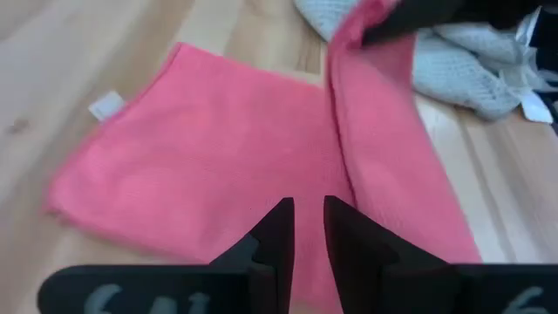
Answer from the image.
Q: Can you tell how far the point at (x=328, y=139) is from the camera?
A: About 20.3 centimetres.
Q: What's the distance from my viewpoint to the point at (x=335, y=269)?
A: Roughly 8.9 centimetres.
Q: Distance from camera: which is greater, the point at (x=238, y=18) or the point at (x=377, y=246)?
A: It would be the point at (x=238, y=18).
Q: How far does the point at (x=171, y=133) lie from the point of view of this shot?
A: Looks like 18.1 centimetres.
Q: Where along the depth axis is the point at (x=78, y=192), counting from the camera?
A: The depth is 14.9 centimetres.
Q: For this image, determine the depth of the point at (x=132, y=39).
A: Roughly 23.7 centimetres from the viewpoint.
